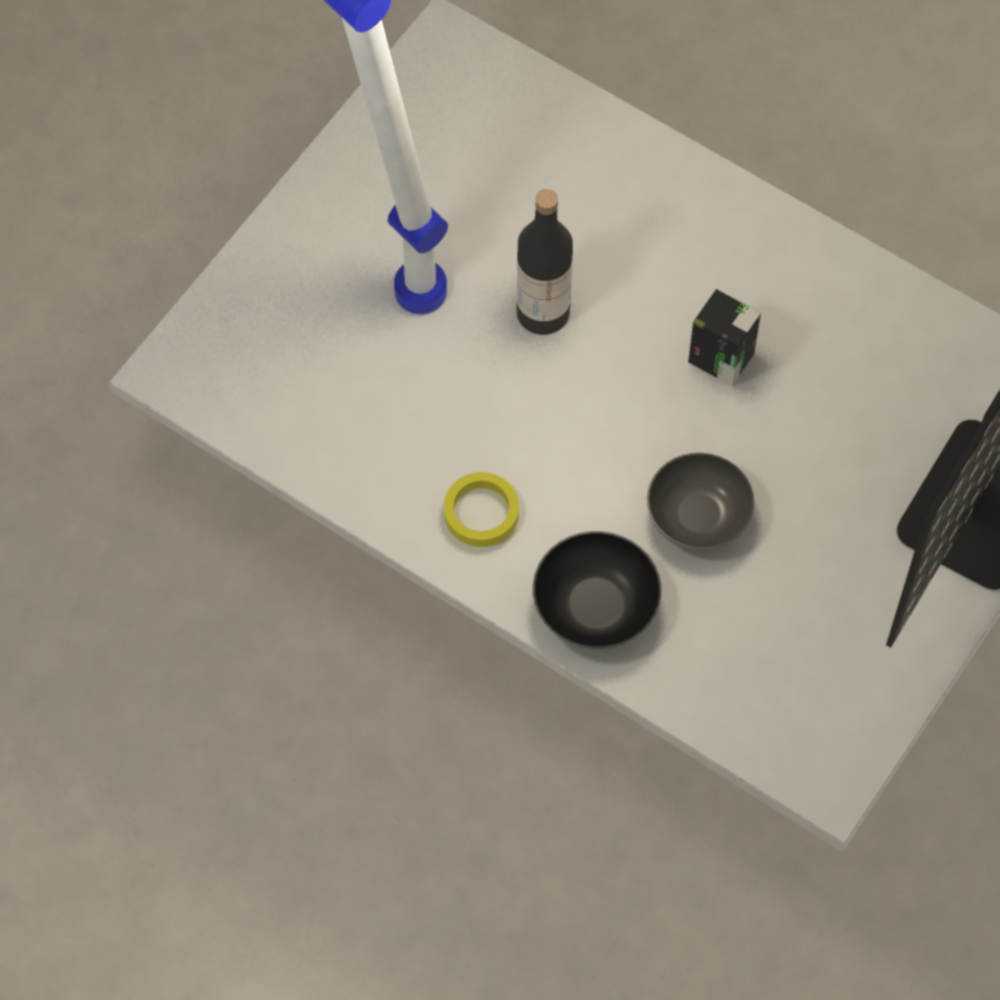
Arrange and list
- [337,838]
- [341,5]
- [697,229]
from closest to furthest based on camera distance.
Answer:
1. [341,5]
2. [697,229]
3. [337,838]

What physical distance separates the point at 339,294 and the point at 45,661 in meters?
0.858

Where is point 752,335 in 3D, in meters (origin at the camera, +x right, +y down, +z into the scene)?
(0.348, -0.227, 4.030)

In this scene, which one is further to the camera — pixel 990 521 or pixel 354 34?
pixel 990 521

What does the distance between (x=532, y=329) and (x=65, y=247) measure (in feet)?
3.754

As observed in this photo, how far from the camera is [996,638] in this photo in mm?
4621

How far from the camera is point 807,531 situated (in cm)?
398.9

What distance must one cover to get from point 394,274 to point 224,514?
0.711 m

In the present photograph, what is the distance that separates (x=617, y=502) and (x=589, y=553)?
0.096m

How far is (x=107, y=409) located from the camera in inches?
188.87

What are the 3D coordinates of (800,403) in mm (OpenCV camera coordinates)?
(419, -134, 4076)

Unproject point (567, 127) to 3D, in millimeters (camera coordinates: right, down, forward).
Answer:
(99, -544, 4276)

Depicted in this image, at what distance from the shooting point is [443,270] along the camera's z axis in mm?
4132

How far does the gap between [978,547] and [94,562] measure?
58.19 inches

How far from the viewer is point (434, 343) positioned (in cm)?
411.6

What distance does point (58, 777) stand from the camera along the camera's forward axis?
451.5cm

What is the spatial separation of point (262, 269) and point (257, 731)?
0.787 metres

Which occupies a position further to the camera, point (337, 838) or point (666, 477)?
point (337, 838)

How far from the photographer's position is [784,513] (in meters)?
4.001

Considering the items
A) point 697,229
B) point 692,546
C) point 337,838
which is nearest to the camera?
point 692,546

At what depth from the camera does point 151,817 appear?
448.6 centimetres

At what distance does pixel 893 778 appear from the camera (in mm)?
4517
